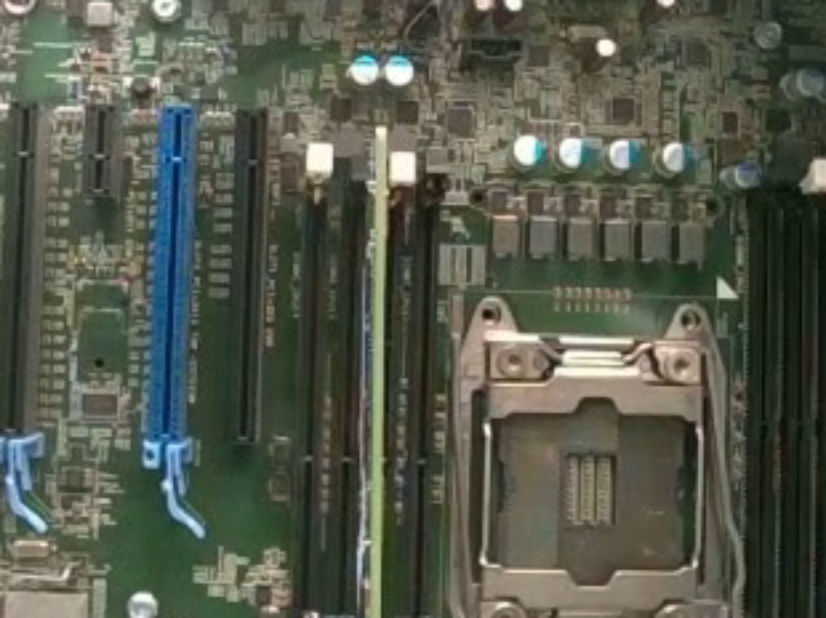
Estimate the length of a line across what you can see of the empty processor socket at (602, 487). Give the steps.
Actual span ≈ 7.0 cm
Edges: (451, 487), (704, 487)
Span in pixels = 704 − 451 = 253 px
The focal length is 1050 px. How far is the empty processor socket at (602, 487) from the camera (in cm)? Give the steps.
Distance from the camera = focal length × actual span ÷ span in pixels = 1050 × 7.0 ÷ 253 = 29.1 cm
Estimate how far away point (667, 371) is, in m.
0.286
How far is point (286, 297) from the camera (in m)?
0.288
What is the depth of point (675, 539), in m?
0.287
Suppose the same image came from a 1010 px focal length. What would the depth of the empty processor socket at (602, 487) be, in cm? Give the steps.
Distance from the camera = focal length × actual span ÷ span in pixels = 1010 × 7.0 ÷ 253 = 27.9 cm
